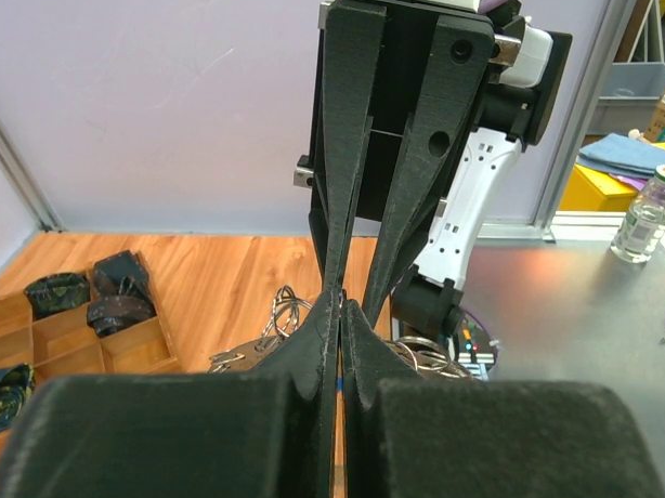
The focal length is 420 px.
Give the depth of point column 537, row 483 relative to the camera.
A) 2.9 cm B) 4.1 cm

A

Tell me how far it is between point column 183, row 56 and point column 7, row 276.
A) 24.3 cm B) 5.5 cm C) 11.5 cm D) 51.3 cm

D

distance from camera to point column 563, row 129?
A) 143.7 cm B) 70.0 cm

B

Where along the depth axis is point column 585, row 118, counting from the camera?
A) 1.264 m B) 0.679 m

B

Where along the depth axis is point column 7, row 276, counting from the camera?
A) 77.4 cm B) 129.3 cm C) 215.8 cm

A

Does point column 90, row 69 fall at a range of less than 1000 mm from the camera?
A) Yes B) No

A

